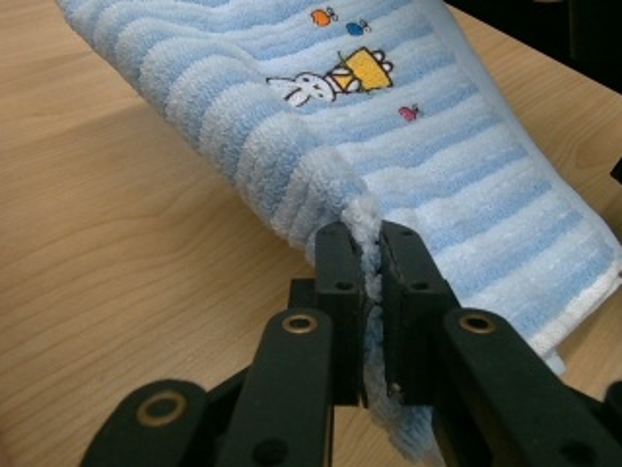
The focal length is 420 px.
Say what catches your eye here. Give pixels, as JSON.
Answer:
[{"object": "small embroidered rabbit", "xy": [306, 92]}]

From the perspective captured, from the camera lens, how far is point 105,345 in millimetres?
168

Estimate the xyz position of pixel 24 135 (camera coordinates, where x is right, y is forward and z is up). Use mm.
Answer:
(-159, 237, 55)

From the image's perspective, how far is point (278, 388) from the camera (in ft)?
0.187

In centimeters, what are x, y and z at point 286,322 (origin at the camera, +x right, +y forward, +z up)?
(-0.4, 7.2, -1.5)

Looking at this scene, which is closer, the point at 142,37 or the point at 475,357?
the point at 475,357

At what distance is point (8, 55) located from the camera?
0.281 metres

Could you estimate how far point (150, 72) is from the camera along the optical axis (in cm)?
14.7

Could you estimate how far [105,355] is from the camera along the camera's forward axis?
0.541 feet

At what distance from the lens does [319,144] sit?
0.428 ft

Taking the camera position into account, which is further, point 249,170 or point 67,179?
point 67,179

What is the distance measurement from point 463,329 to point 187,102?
111 mm

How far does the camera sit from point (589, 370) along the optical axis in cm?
17.8

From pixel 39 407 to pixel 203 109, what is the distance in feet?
0.394

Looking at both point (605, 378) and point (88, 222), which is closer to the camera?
point (605, 378)

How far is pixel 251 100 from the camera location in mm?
137

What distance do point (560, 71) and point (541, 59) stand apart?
0.77 inches

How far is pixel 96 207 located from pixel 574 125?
310 millimetres
